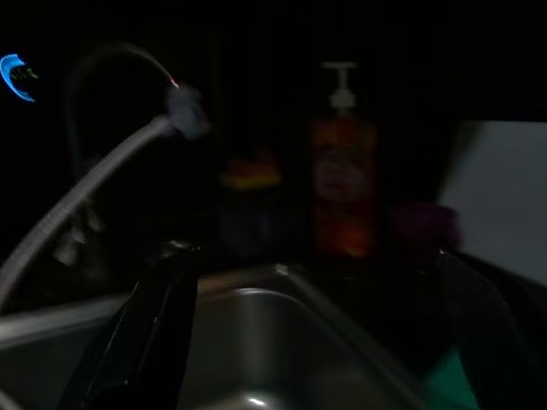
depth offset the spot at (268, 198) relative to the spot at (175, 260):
51.5 cm.
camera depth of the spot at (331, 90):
55.6 cm.
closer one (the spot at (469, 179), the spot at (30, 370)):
The spot at (30, 370).
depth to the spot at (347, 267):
55.7 cm.
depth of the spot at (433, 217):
55.2 cm.
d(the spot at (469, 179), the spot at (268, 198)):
29.6 cm.
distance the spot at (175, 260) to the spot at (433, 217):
52.7 cm.
